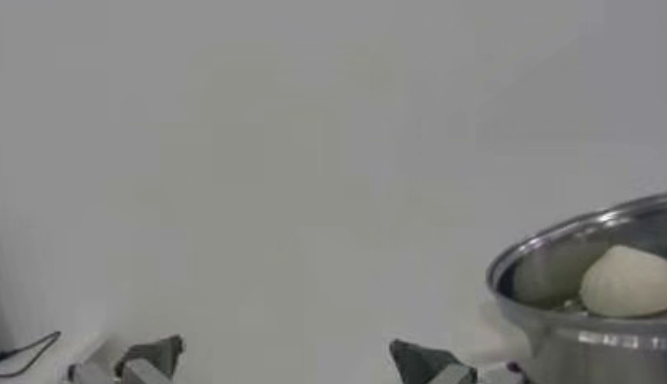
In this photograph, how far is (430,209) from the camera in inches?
30.02

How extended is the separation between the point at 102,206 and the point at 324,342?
0.384 m

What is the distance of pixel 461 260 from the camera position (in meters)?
0.765

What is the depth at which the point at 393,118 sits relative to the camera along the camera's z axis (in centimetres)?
75.6

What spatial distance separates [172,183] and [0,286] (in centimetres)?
32.3

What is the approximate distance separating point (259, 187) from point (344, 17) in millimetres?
260

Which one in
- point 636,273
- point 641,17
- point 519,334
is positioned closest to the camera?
point 519,334

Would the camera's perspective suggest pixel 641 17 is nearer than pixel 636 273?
No

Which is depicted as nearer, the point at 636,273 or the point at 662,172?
the point at 636,273

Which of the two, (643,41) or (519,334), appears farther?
(643,41)

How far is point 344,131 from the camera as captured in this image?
2.487 feet

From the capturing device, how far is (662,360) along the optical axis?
1.027ft

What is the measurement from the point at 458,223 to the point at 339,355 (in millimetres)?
252

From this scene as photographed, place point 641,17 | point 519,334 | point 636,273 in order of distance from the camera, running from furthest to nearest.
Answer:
1. point 641,17
2. point 636,273
3. point 519,334

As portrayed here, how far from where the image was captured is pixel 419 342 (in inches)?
30.35

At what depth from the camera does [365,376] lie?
77.4cm

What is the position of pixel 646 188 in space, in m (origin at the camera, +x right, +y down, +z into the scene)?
(0.396, -0.003, 0.736)

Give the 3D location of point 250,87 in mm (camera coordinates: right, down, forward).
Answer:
(-118, -147, 756)

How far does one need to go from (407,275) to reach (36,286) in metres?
0.559

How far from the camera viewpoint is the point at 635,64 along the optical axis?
729 mm

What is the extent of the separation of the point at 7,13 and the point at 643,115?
885mm

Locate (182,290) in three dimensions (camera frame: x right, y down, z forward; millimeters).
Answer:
(-225, 145, 771)

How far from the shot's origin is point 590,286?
1.681 ft
